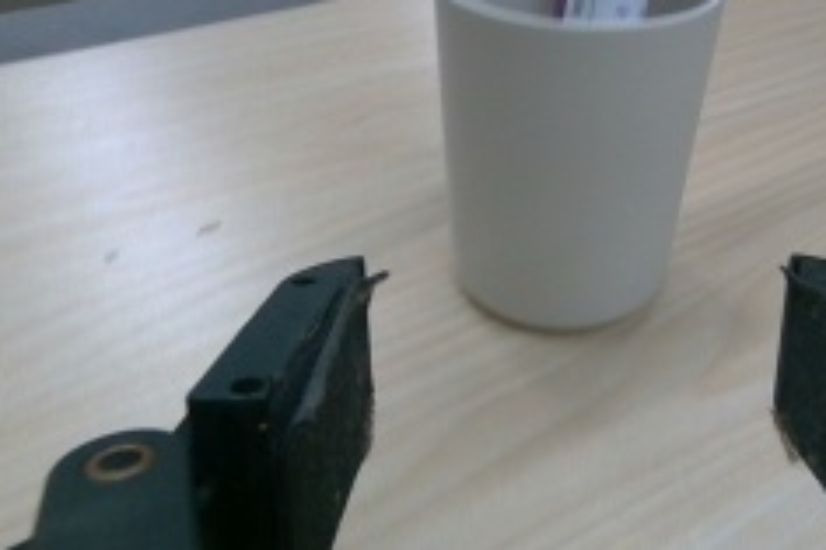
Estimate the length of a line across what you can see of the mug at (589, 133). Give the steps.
Physical span ≈ 6.6 cm
Edge pixels: (446, 133), (694, 133)
Apparent span = 694 − 446 = 248 px
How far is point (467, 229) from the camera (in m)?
0.22
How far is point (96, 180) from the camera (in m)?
0.29
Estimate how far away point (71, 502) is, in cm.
6.0
